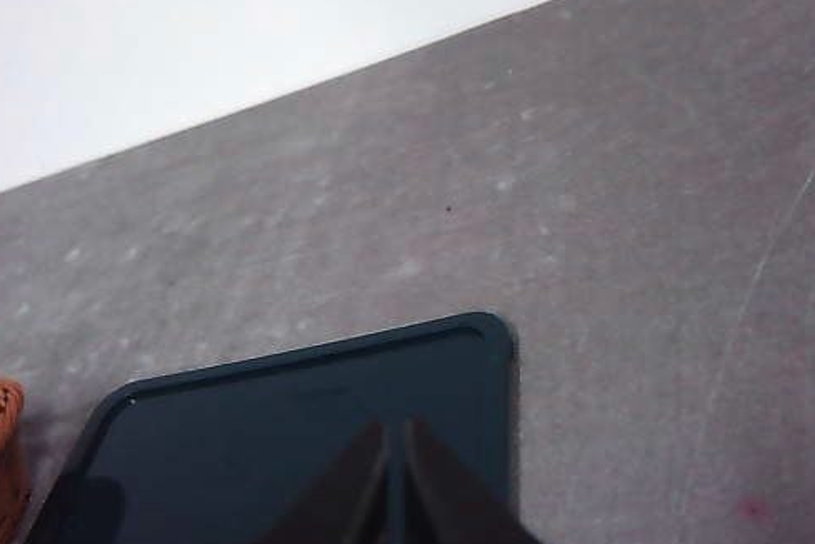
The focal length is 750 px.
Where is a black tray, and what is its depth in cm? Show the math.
Pixel: (187, 463)
Edge pixels: (30, 533), (510, 381)
Apparent span = sqrt((510 - 30)^2 + (533 - 381)^2) = 503 px
True span: about 27.3 cm
Depth = focal length * true span / apparent span = 750 * 27.3 / 503 = 40.7 cm
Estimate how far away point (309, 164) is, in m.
0.636
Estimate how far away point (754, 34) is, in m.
0.515
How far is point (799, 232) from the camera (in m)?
0.367
